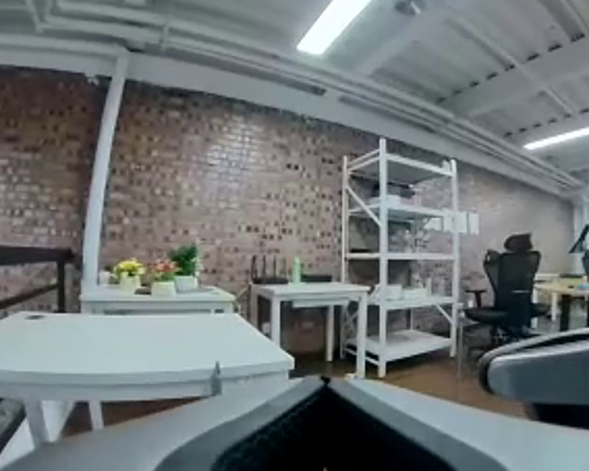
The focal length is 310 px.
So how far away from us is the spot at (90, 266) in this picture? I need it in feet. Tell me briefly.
About 6.0 ft from the camera.
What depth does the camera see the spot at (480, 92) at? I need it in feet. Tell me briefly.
About 9.1 ft.
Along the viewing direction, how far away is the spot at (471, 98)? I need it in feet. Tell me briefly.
It's 9.3 ft away.
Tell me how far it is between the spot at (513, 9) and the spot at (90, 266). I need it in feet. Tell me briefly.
About 11.7 ft, straight-line.
